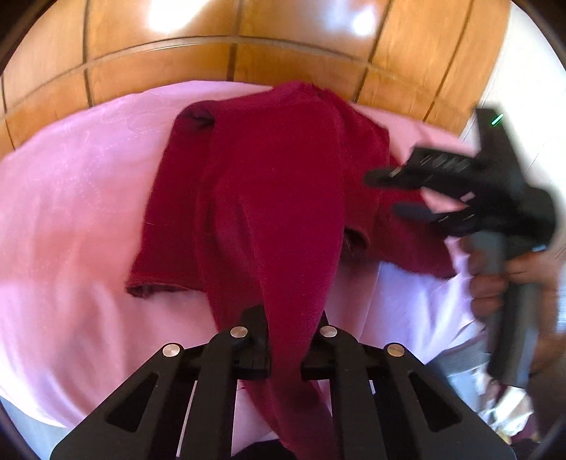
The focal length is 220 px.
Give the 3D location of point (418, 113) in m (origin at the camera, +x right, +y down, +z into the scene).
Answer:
(0.555, -0.497, 0.664)

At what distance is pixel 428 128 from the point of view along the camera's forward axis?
0.592 meters

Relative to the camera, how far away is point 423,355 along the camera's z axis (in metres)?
0.148

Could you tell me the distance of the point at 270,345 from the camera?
0.076 metres

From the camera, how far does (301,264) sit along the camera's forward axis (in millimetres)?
103

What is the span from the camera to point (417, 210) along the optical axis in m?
0.201

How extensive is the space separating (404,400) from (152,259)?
0.169 metres

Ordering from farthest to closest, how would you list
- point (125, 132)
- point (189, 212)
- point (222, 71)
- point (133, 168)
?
point (222, 71) → point (125, 132) → point (133, 168) → point (189, 212)

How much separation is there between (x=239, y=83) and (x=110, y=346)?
1.922 feet

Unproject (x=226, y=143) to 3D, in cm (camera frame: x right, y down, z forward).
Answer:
(-6.1, -10.0, 22.0)

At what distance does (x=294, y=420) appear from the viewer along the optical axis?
0.069 meters

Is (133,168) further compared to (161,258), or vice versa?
(133,168)

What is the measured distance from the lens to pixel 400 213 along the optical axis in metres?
0.211

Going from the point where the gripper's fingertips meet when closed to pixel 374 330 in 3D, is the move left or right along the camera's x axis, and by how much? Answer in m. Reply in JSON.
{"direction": "right", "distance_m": 0.075}

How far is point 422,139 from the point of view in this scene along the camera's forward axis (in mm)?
498

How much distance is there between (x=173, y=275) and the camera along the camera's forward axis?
0.141 m

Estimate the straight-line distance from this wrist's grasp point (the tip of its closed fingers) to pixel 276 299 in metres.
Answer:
0.039

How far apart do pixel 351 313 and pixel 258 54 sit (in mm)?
588

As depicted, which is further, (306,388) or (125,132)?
(125,132)

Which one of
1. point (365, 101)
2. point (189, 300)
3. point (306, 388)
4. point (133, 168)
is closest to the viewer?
point (306, 388)

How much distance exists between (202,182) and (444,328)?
0.935 feet

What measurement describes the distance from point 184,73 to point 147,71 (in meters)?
0.102

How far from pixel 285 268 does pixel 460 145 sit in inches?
39.30

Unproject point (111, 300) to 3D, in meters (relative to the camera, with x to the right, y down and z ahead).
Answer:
(-0.135, 0.052, 0.127)

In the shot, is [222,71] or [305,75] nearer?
[222,71]

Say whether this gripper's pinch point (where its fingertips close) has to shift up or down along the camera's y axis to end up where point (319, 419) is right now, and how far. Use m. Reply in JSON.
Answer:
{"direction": "down", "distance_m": 0.046}

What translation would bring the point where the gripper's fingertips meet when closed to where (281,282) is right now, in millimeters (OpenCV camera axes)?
(0, -13, -33)
